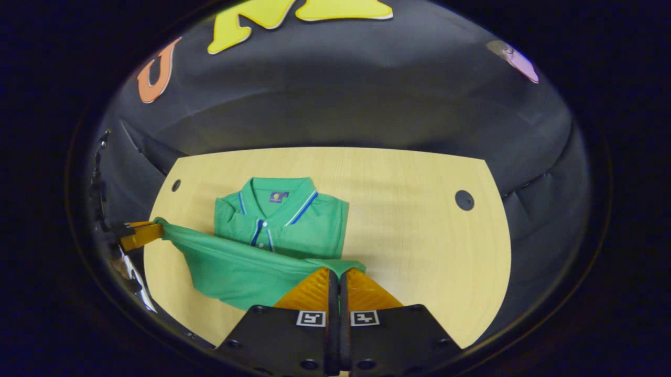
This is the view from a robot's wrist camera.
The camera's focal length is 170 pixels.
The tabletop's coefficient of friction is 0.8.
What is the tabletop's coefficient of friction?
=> The tabletop's coefficient of friction is 0.8.
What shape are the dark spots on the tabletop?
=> Round
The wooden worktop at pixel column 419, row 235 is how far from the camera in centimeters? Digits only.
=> 28.6
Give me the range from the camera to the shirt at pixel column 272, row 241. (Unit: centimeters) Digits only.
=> 28.8
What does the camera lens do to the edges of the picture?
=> Curves them, with dark corners
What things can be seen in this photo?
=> A green collared shirt, a light wooden table, gripper fingers, black sheeting and some colourful letter shapes are in view.
